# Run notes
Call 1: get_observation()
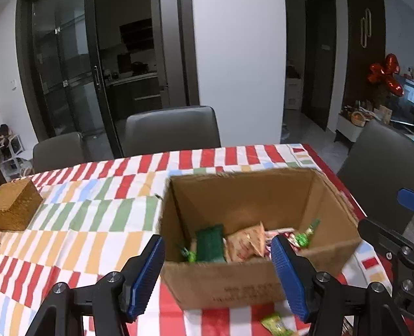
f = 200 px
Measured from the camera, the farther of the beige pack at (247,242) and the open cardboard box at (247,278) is the beige pack.
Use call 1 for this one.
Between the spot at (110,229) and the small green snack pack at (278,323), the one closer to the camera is the small green snack pack at (278,323).
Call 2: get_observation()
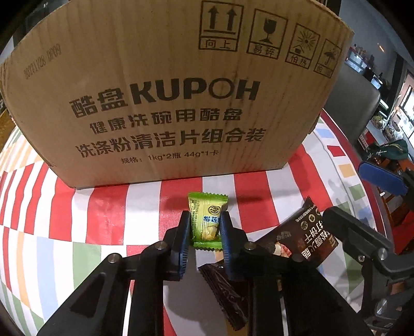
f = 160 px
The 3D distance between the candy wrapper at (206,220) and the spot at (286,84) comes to 10.5 centimetres.
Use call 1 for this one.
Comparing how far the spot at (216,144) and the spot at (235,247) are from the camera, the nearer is the spot at (235,247).
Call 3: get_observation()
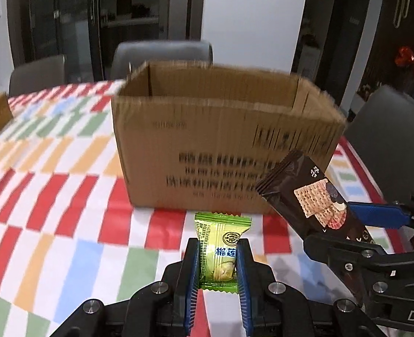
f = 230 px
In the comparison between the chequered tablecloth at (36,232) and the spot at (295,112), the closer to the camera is the spot at (295,112).
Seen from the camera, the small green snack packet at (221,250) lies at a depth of 11.0 centimetres.
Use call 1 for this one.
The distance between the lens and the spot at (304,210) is 32.6 centimetres.
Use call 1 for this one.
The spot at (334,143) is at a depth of 224.1 centimetres.
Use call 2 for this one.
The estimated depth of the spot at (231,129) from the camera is 9.8 centimetres.
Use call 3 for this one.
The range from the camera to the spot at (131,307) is 6.3 centimetres.
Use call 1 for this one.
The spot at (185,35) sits 107.7 centimetres from the camera.
